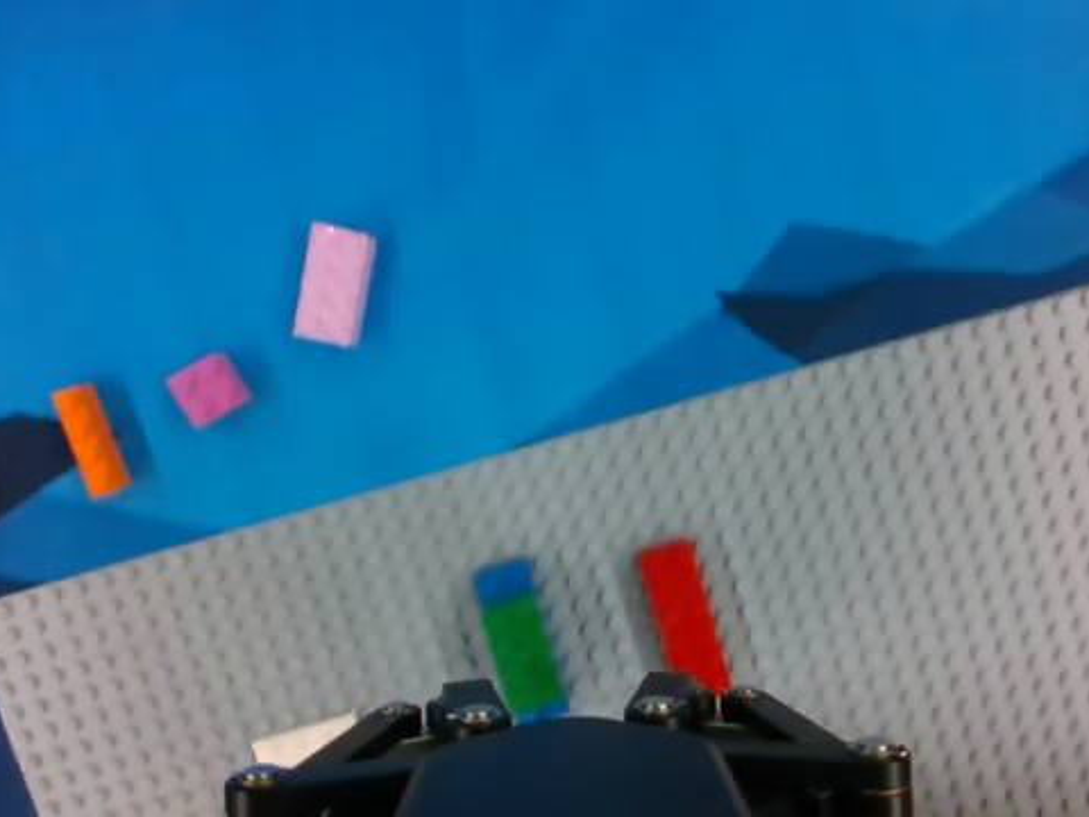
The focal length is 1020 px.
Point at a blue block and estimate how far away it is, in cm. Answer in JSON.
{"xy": [502, 579], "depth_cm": 30.4}
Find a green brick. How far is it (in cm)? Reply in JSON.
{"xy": [520, 647], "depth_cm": 29.8}
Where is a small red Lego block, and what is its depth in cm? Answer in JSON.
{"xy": [668, 559], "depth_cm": 30.3}
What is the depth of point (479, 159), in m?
0.30
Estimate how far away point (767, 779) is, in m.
0.13
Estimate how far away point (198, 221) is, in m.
0.30
